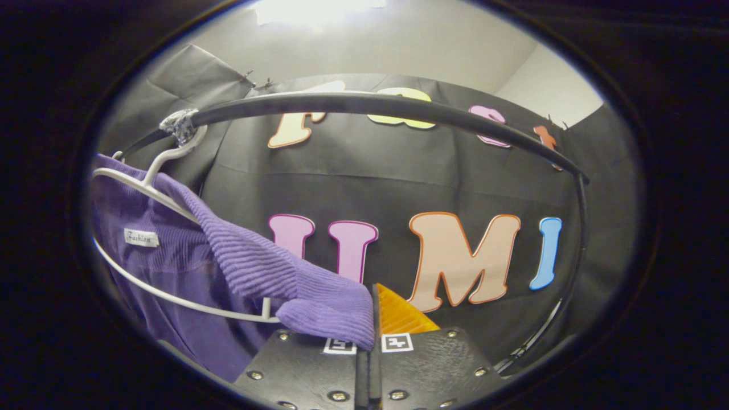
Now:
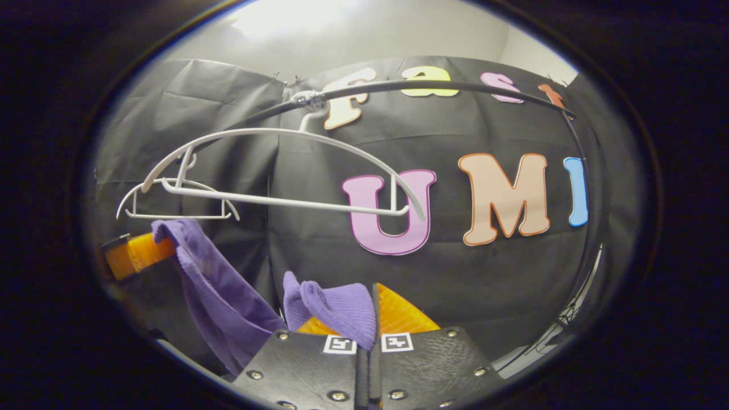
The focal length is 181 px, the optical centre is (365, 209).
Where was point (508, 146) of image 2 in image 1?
[479, 203]
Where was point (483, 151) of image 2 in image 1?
[445, 209]
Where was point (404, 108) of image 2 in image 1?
[362, 136]
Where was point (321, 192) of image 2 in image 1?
[247, 223]
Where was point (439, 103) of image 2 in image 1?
[408, 136]
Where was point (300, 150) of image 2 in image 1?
[236, 166]
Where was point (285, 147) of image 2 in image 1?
[223, 159]
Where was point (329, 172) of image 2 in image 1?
[259, 201]
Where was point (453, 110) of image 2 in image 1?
[422, 147]
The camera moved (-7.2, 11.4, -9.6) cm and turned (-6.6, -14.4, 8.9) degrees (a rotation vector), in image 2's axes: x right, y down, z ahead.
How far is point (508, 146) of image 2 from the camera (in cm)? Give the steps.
Same point in image 1: (479, 203)
Lens distortion: too large to triangulate
Estimated depth ≈ 43.0 cm
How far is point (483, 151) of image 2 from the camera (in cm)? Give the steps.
Same point in image 1: (445, 209)
Lens distortion: too large to triangulate
Estimated depth ≈ 46.1 cm
